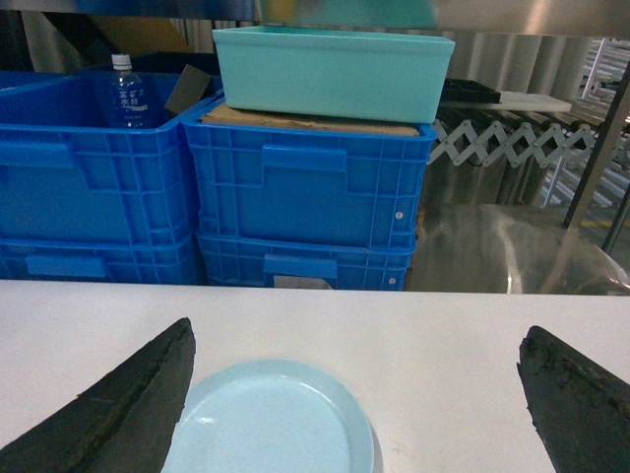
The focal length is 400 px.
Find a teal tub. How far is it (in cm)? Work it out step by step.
Position in the image: (331, 70)
Edges: (219, 66), (444, 81)
Apparent size = sqrt((444 - 219)^2 + (81 - 66)^2) = 225 px
True size ≈ 29.8 cm
Distance = focal length * true size / apparent size = 400 * 29.8 / 225 = 53.0 cm
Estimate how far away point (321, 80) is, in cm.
51.9
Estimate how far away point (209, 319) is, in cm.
48.1
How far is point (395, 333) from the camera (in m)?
0.47
